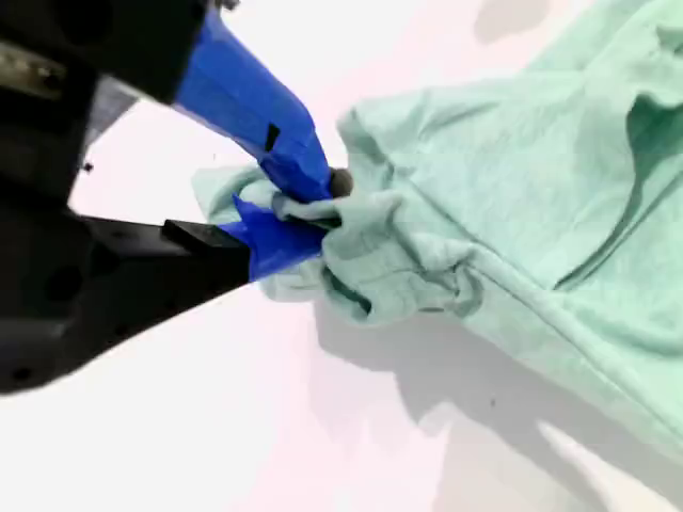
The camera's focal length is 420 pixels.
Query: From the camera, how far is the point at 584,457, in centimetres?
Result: 11.1 centimetres.
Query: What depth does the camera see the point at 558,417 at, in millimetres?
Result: 119 millimetres.
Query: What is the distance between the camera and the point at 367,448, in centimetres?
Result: 15.9 centimetres.
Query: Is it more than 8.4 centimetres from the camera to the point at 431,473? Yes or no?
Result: Yes.
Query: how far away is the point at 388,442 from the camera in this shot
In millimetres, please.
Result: 153 millimetres.
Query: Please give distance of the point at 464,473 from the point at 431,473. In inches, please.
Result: 0.5 inches.
